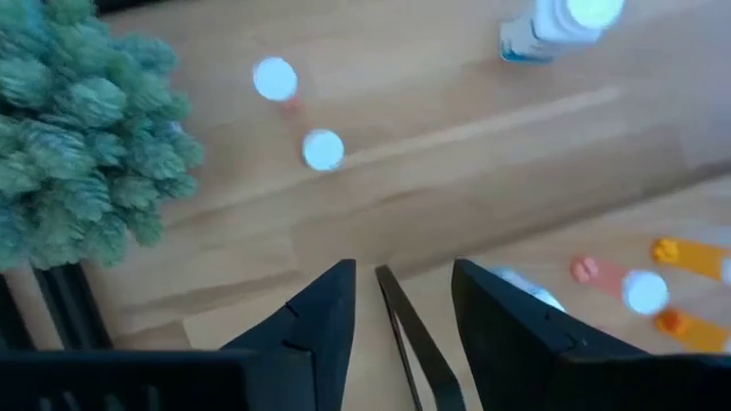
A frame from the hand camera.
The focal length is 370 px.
The distance from the camera to the spot at pixel (231, 207) is 302 millimetres.
The distance from the camera to the spot at pixel (703, 248) is 267 millimetres.
The distance from the camera to the spot at pixel (37, 230) is 186 millimetres.
The distance from the camera to the spot at pixel (513, 266) is 289 millimetres.
The distance from the camera to the spot at pixel (64, 30) is 167 millimetres.
